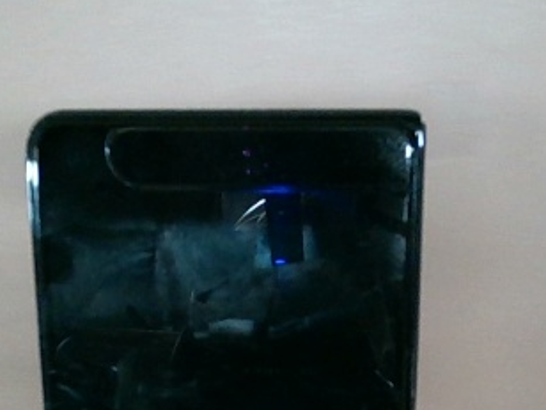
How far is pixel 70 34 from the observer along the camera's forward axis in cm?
26.6

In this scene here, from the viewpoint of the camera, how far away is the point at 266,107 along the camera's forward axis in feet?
0.901

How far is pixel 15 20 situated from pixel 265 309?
0.641 ft

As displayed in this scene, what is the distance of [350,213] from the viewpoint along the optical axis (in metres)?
0.114

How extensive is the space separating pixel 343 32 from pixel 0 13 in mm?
128

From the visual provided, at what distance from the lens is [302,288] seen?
117 mm

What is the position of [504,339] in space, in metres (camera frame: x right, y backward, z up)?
(0.100, -0.290, -0.058)

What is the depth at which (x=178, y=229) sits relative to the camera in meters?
0.117

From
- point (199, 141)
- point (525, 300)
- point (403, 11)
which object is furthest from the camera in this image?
point (525, 300)

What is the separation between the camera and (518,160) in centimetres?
27.5

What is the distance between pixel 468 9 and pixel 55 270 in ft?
0.659

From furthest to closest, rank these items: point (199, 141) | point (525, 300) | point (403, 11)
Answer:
1. point (525, 300)
2. point (403, 11)
3. point (199, 141)

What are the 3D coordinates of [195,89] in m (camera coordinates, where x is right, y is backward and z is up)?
(-0.030, -0.270, 0.043)

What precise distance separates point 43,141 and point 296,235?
0.148ft

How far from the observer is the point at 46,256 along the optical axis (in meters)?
0.119

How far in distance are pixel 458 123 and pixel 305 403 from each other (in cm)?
18.1

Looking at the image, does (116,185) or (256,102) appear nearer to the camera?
(116,185)

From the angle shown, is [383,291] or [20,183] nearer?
[383,291]

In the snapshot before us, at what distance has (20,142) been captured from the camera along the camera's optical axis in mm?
274

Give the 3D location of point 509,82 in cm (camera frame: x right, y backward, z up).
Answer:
(9.1, -27.0, 4.6)

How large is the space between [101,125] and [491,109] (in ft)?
0.636

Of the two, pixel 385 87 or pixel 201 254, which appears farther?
pixel 385 87

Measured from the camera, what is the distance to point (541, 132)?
273mm
